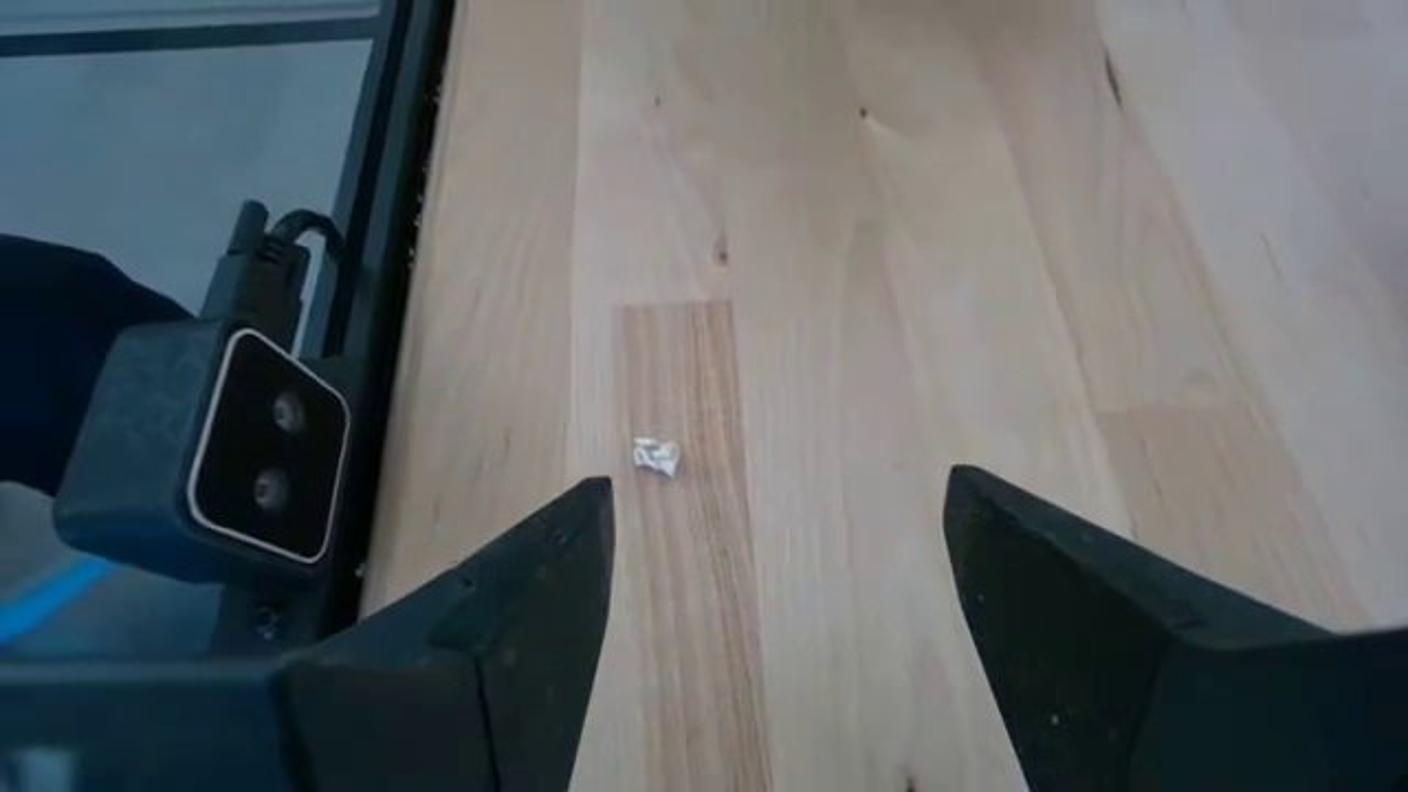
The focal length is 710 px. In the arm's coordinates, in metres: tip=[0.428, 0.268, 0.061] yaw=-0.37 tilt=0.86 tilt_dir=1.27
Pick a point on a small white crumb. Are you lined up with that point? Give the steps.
Small white crumb: pixel (654, 458)
Spot straight below the gripper: (768, 613)
Gap right in the image ≈ -0.028 m
Gap up in the image ≈ 0.039 m
Image right, in the arm's axes = (cos(yaw), sin(yaw)) = (cos(-0.37), sin(-0.37)) = (0.932, -0.362)
Image up, in the arm's axes = (-sin(yaw), cos(yaw)) = (0.362, 0.932)
Move = gap right × image right + gap up × image up = -0.028 × (0.932, -0.362) + 0.039 × (0.362, 0.932) = (-0.012, 0.046) m
Goal = tip + move = (0.428, 0.268) + (-0.012, 0.046) = (0.416, 0.314) m
Length of the move = √((-0.012)² + 0.046²) = 0.048 m
Lined up (within 0.02 m)? 0.048 ≥ 0.02, so no
